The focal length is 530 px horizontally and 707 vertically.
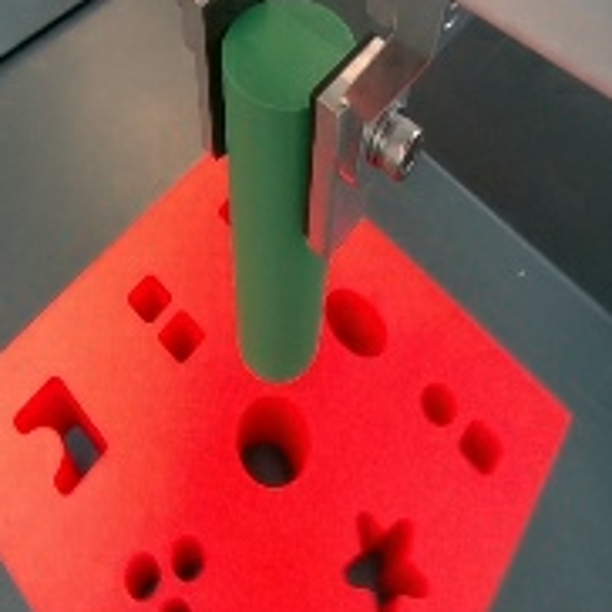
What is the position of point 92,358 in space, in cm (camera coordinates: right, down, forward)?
(-10.7, 2.0, 25.5)

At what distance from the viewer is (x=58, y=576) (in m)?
0.215

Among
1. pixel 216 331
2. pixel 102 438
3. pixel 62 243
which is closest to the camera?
pixel 102 438

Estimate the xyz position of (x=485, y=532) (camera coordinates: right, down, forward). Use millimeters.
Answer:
(83, 79, 256)

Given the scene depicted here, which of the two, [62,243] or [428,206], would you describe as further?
[428,206]

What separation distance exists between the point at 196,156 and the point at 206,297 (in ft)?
0.434

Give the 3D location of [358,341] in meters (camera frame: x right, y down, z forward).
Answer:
(0.030, 0.016, 0.318)

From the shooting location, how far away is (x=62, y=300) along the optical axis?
0.867ft

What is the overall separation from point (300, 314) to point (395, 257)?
15.1 cm

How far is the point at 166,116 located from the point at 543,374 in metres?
0.298

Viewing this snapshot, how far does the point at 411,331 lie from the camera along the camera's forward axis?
0.293 m

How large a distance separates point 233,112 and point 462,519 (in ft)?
0.639

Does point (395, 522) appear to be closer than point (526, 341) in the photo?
Yes

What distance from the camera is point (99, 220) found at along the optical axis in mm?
346

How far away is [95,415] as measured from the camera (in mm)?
244

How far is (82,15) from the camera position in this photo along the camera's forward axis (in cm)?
42.0

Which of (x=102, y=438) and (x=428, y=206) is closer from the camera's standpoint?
(x=102, y=438)

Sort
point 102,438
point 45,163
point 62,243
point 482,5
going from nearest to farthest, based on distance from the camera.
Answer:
1. point 482,5
2. point 102,438
3. point 62,243
4. point 45,163

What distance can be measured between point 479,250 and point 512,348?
2.31 inches

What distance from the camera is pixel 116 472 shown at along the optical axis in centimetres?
23.6

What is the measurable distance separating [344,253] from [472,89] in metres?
0.147

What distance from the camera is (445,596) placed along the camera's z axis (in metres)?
0.242

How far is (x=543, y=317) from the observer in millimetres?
373
